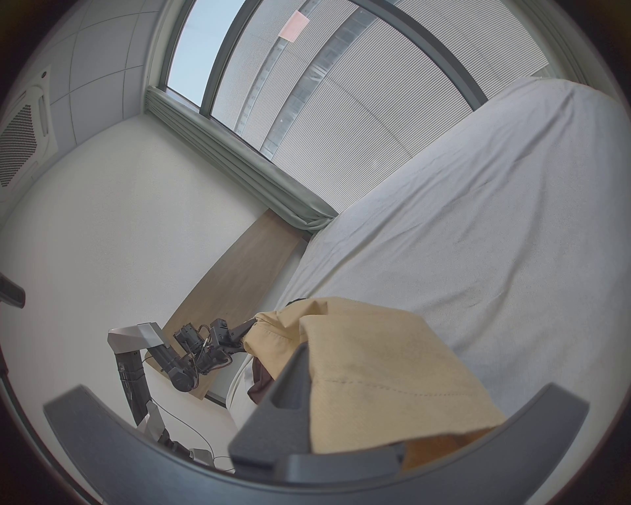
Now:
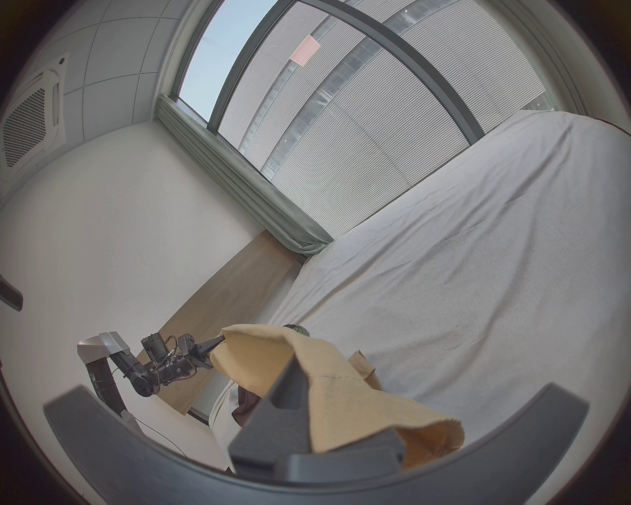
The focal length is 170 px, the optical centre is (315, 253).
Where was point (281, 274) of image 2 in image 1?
[288, 252]
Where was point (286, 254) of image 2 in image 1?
[291, 232]
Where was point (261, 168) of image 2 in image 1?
[259, 149]
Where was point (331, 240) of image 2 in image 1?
[336, 214]
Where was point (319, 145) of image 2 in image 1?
[317, 118]
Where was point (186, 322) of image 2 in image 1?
[197, 306]
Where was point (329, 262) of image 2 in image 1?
[335, 235]
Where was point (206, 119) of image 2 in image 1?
[198, 105]
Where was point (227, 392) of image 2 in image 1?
[243, 371]
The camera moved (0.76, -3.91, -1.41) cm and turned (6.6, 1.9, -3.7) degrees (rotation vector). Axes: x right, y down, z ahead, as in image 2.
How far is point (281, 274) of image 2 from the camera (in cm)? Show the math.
Match in image 1: (288, 252)
Lens distortion: small
Corrected for the turn = (288, 252) rotated by (-6.6, -1.9, 3.7) degrees = (282, 270)
Disparity in y = 270 − 274 = -4 px, too small to triangulate
Depth by eye ≈ 136.9 cm
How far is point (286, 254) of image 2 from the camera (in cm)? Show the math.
Match in image 1: (291, 232)
Lens distortion: small
Corrected for the turn = (291, 232) rotated by (-6.6, -1.9, 3.7) degrees = (286, 250)
Disparity in y = 250 − 254 = -4 px, too small to triangulate
Depth by eye ≈ 148.7 cm
